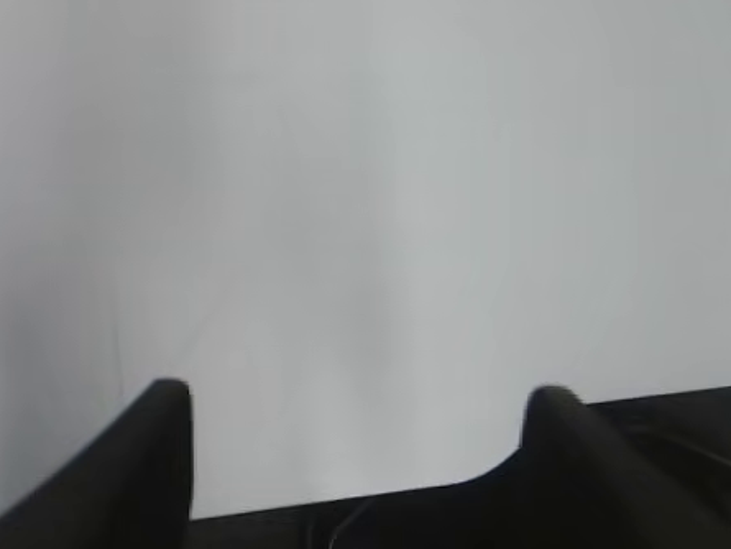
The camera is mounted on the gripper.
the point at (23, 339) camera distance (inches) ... 12.7
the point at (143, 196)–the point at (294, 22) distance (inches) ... 3.9
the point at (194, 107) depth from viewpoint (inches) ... 13.2
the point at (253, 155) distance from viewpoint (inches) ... 13.3
